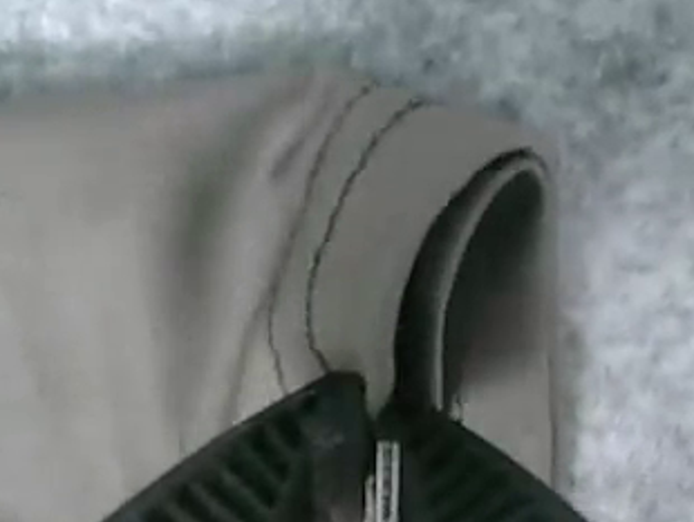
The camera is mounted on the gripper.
Pixel 90,444 or pixel 242,79, farther from camera?
pixel 90,444
Please tell me the depth of pixel 169,153 as seen from the camera. Use cm. Digits only.
12.6
Can you tell me which is farther away, pixel 430,243 or pixel 88,507?
pixel 88,507
I'd like the distance from the camera to pixel 95,254. Use cm. Digits only.
13.3
distance camera pixel 283,272
Use cm. Digits only.
13.1
